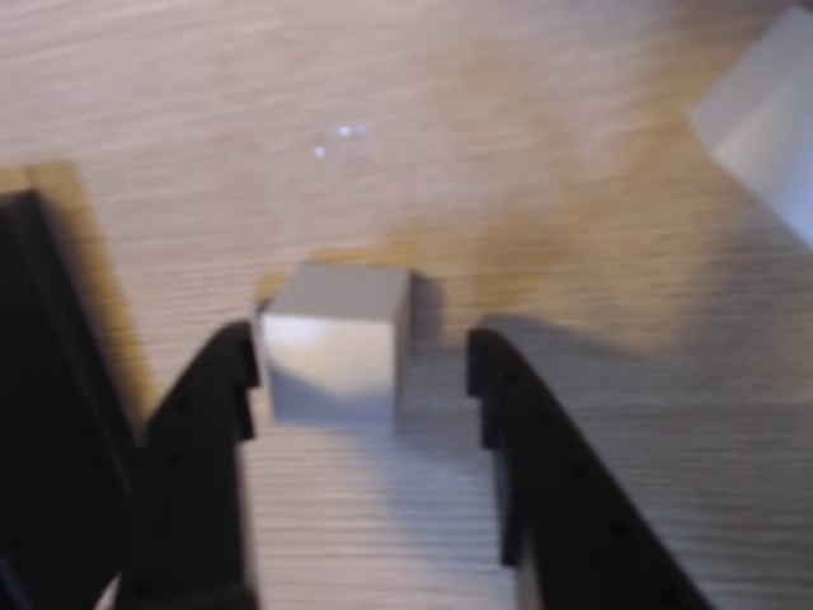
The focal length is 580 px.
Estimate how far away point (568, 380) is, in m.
0.142
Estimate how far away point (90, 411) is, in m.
0.163
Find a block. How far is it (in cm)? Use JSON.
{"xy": [334, 331], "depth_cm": 11.5}
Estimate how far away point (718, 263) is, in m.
0.124
